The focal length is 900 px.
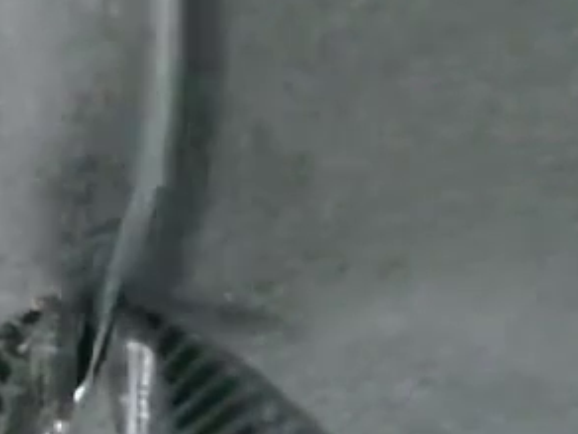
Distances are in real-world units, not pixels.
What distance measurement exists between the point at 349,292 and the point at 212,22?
0.041m

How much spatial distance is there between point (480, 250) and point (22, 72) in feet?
0.203

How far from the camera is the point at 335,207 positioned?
0.116 meters

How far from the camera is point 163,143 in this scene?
111 mm

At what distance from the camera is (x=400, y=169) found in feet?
0.376

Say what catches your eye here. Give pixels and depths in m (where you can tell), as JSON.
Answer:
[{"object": "thin black cable", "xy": [157, 40]}, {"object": "worktop", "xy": [513, 139], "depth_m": 0.114}]

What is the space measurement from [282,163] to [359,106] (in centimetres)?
1.2

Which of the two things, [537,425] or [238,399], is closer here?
[238,399]

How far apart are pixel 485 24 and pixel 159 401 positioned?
0.058m

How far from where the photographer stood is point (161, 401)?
0.107 metres

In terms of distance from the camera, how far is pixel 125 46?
10.5 cm

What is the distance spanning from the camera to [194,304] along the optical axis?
4.79 inches

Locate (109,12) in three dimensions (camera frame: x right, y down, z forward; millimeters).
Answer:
(-21, -24, 103)

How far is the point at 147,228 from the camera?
0.116 meters

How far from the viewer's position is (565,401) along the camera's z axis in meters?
0.131

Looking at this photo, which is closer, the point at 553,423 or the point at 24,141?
the point at 24,141

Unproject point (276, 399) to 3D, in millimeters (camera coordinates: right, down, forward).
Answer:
(-2, 21, 105)
